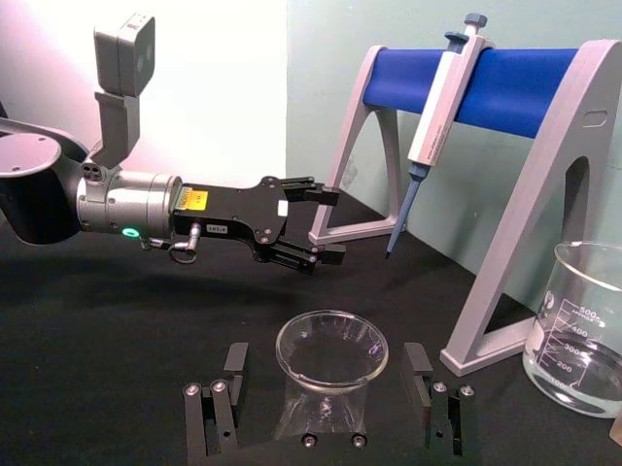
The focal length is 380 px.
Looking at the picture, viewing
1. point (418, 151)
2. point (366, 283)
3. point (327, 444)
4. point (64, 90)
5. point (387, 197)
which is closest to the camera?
point (327, 444)

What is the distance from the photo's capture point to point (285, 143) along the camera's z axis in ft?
3.510

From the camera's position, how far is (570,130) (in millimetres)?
270

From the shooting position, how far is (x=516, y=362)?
354 millimetres

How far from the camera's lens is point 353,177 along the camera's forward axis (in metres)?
0.777

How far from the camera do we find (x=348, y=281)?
0.475 m

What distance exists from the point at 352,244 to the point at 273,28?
0.647 meters

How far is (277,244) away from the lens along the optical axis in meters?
0.320

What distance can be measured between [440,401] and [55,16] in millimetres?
1010

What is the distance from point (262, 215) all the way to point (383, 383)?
178 mm

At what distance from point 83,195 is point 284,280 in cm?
24.0

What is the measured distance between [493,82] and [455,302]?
0.241 meters

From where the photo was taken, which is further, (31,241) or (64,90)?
(64,90)

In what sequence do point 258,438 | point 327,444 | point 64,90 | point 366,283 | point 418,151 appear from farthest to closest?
point 64,90 → point 366,283 → point 418,151 → point 258,438 → point 327,444

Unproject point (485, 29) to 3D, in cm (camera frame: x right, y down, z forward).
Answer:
(20.7, -23.9, 44.4)

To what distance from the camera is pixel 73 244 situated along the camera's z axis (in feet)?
1.743

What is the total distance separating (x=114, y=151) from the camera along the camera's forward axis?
27.9 cm

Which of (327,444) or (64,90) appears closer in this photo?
(327,444)

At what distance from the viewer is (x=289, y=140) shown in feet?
3.446

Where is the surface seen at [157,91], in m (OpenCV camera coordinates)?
(-0.361, -0.339, 0.910)

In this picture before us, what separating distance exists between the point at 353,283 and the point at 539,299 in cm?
21.1

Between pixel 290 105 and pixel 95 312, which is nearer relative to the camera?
pixel 95 312

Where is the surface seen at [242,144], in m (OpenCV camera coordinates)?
(-0.178, -0.240, 1.029)
